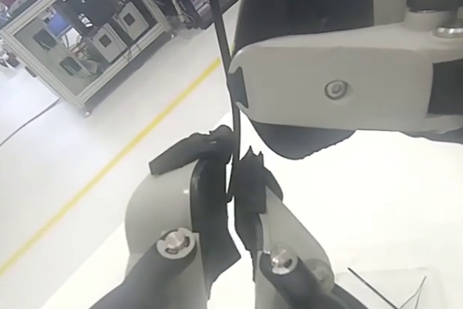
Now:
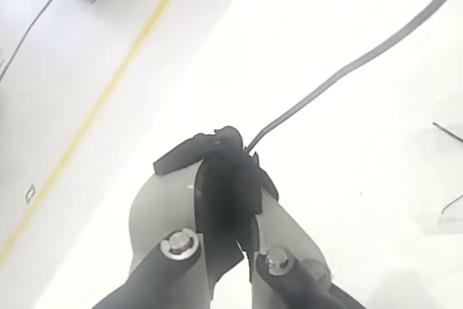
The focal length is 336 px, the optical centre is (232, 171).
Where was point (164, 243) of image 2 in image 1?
moved
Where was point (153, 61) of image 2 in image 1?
[130, 174]
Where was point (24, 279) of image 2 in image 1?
out of view
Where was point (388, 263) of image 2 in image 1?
out of view
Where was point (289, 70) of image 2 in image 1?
hidden
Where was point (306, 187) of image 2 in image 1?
out of view
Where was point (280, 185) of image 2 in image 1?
out of view
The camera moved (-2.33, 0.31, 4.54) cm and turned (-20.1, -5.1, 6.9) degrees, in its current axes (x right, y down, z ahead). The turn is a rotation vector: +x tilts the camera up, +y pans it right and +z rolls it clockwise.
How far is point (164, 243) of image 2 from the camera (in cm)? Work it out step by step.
In image 1: it moved, so can't triangulate
Depth by eye ≈ 9.1 cm
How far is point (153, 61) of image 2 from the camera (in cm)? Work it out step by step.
In image 1: (130, 174)
Lens distortion: small
Without the rotation = (130, 174) rotated by (20.1, 5.1, -6.9) degrees = (151, 64)
Disparity in y = 64 − 61 = 3 px, too small to triangulate
Depth by eye ≈ 202.0 cm
